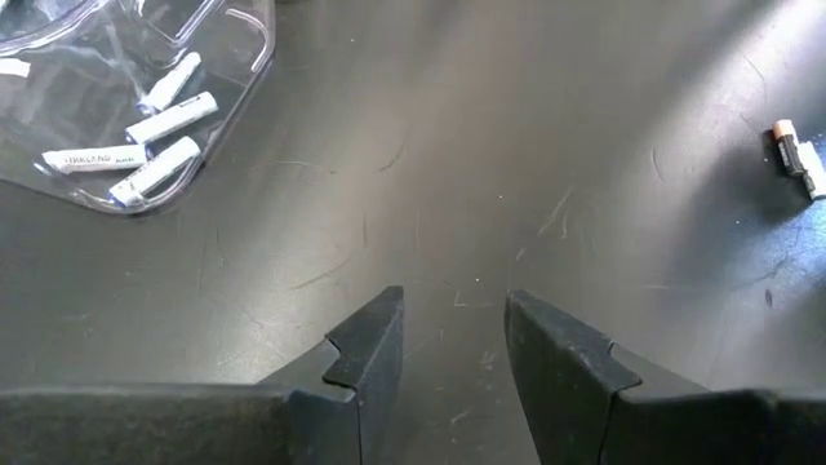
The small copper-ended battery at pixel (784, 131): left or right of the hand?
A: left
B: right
B
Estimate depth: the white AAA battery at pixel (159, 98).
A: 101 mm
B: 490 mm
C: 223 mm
C
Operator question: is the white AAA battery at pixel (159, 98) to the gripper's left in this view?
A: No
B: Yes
B
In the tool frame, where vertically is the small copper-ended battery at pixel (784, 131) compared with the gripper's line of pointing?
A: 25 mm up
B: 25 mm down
A
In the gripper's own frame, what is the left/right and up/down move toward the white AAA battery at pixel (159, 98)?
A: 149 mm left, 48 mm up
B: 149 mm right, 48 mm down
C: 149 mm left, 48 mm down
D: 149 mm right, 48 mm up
A
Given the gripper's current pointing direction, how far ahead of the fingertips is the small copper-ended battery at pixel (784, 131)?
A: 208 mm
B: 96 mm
A
